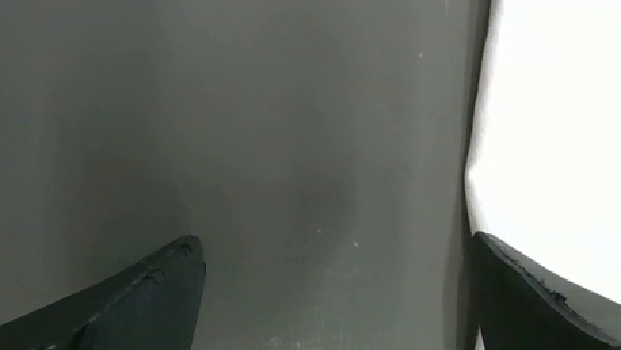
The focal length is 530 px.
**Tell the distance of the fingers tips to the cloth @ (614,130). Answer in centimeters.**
14.2 centimeters

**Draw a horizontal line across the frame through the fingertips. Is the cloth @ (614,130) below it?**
no

